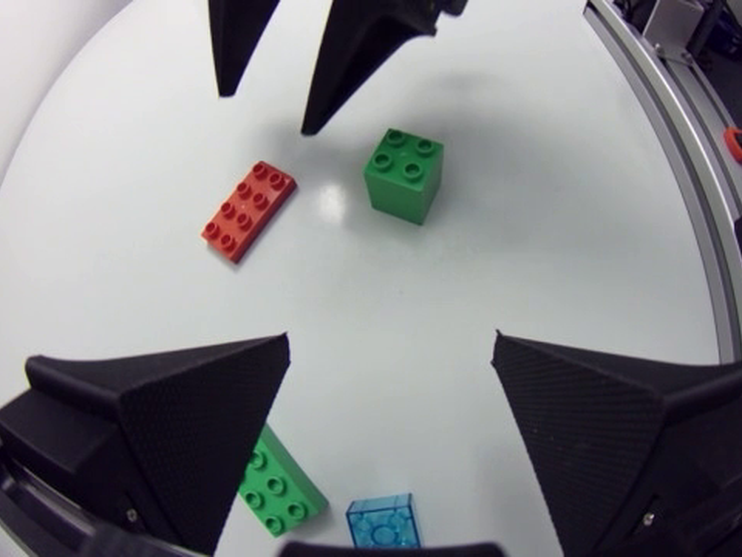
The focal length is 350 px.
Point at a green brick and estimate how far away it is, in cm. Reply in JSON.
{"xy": [402, 170], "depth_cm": 16.6}
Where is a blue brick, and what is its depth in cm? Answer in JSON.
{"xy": [379, 517], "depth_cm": 12.8}
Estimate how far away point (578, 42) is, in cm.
25.5
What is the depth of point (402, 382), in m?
0.17
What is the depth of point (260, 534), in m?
0.14
